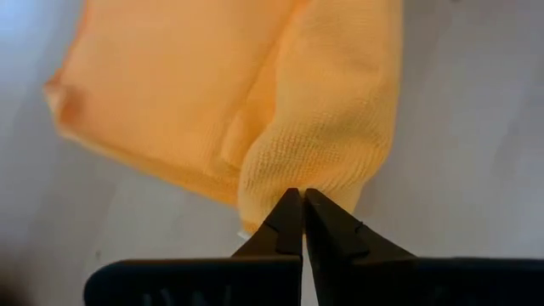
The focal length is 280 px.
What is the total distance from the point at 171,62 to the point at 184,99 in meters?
0.026

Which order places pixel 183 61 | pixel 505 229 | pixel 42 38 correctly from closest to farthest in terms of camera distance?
pixel 505 229, pixel 183 61, pixel 42 38

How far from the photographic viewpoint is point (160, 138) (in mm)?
165

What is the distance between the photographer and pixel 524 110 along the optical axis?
0.446 feet

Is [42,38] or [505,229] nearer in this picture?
[505,229]

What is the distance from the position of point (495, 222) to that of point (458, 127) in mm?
50

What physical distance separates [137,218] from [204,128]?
6.8 centimetres

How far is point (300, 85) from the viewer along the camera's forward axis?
0.126 meters

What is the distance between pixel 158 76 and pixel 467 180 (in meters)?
0.183

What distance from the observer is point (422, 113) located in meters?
0.145

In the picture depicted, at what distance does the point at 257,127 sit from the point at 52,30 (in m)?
0.164

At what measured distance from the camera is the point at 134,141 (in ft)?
0.552

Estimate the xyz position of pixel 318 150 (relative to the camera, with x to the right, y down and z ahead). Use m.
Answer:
(0.019, -0.002, 0.118)

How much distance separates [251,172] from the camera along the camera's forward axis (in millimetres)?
122

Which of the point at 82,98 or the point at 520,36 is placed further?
the point at 82,98

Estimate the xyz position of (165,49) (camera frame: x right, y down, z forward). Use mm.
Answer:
(-67, -66, 169)

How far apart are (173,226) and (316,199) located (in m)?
0.105

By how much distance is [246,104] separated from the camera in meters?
0.155

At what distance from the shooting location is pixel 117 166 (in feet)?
0.562

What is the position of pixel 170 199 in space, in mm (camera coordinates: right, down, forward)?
(-61, 26, 162)

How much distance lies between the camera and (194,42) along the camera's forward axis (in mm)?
166

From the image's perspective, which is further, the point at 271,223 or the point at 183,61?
the point at 183,61

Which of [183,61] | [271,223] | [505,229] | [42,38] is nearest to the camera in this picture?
[271,223]
